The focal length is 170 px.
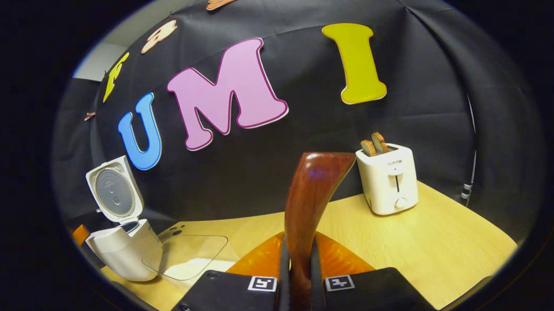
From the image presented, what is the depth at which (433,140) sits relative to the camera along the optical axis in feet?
1.21

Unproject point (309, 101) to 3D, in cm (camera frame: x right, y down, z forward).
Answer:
(8.6, -16.8, 42.6)

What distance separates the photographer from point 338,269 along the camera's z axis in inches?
2.70

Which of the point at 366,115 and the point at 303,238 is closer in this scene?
the point at 303,238

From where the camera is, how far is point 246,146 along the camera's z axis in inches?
19.57

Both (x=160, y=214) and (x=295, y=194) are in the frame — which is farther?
(x=160, y=214)

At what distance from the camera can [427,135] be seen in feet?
1.22

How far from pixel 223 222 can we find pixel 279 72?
0.65 m

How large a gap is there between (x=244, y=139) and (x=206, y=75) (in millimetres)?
270

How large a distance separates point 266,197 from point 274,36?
59.7 cm

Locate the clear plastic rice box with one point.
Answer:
[188,257]

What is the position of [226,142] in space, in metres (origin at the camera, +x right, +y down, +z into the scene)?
(-0.158, -0.046, 0.499)

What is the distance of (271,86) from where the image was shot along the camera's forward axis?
1.386ft

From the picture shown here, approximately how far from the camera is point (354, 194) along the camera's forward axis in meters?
0.51

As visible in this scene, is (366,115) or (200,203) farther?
(200,203)

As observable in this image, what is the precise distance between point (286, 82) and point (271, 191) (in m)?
0.40

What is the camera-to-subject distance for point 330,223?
0.41 metres

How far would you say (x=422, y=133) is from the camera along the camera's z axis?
37.8 centimetres

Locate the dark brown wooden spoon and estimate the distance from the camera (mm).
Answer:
(309, 212), 85 mm
